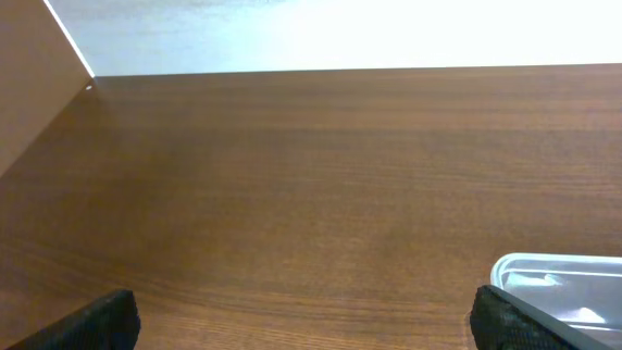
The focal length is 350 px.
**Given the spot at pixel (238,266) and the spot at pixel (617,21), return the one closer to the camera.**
The spot at pixel (238,266).

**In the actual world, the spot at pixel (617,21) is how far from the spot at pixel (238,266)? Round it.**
Approximately 59 cm.

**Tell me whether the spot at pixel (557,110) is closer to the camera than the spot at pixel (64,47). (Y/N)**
Y.

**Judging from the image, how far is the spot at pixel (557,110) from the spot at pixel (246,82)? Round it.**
Approximately 47 cm.

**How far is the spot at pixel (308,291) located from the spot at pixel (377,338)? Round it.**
Approximately 8 cm.

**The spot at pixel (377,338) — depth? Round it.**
Approximately 31 cm.

